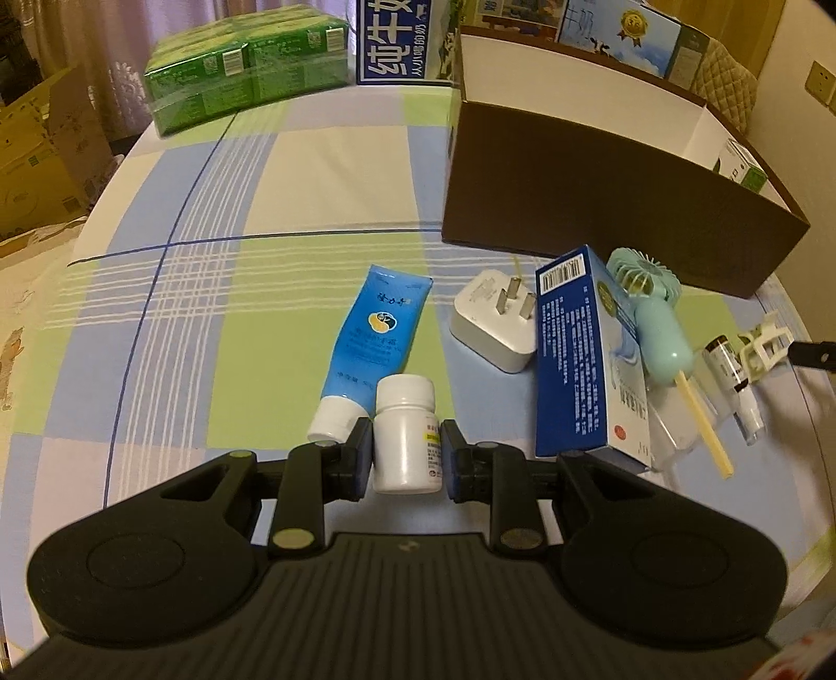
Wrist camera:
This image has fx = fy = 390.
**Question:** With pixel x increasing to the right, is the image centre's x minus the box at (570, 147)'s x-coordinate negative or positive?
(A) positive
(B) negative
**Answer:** (B) negative

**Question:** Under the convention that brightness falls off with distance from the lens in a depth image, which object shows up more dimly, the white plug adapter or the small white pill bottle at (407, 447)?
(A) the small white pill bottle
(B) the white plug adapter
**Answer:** (B) the white plug adapter

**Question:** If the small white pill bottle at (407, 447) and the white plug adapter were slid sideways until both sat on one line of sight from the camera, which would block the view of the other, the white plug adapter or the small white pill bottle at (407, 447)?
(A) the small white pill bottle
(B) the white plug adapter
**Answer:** (A) the small white pill bottle

